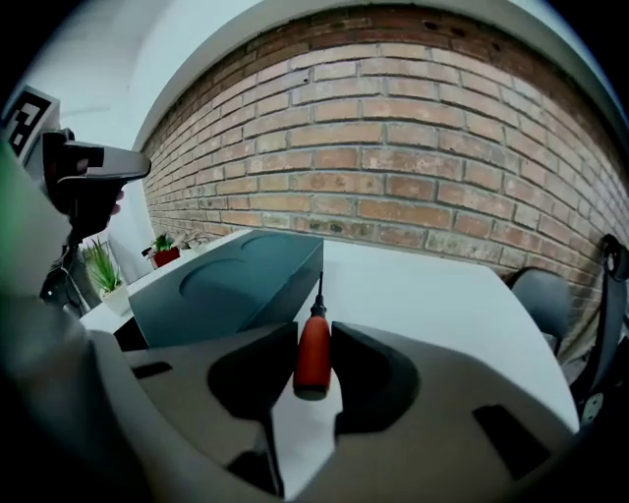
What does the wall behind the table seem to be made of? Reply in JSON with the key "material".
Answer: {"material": "brick"}
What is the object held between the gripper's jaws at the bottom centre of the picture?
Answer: It is a screwdriver with a red handle.
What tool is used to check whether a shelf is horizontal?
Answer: A spirit level
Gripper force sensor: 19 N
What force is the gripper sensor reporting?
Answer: The gripper force sensor reports 19 N.
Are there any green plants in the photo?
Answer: Yes, there are green plants on the left side.
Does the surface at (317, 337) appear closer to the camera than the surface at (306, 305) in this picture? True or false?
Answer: true
